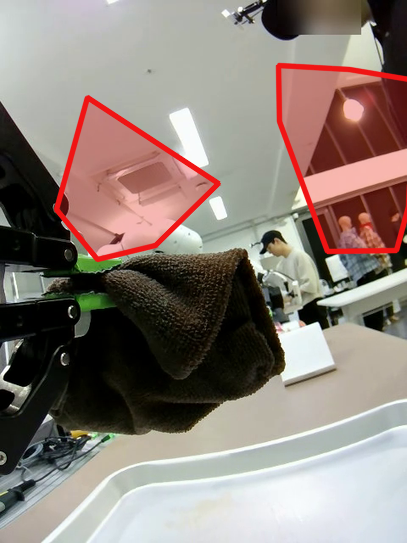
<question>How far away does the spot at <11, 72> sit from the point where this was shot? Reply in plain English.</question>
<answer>That's 4.5 feet.</answer>
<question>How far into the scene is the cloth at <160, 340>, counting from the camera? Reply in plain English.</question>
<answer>The cloth at <160, 340> sits about 0.4 feet away.</answer>
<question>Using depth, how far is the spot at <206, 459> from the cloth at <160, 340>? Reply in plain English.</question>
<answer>That's roughly 0.8 feet.</answer>
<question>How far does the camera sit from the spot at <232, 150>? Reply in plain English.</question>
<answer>Looks like 10.7 feet.</answer>
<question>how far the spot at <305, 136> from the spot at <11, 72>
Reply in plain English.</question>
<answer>Approximately 10.3 feet.</answer>
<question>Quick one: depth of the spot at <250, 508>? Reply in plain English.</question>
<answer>0.7 feet, roughly.</answer>
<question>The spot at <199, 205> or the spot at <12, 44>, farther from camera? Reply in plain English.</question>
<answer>The spot at <199, 205>, I'd say.</answer>
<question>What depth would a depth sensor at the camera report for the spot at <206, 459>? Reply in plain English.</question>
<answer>Maybe 1.0 feet.</answer>
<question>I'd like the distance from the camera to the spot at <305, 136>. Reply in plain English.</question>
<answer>10.9 feet from the camera.</answer>
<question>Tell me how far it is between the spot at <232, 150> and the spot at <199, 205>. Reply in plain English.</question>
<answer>I get 4.3 feet.</answer>
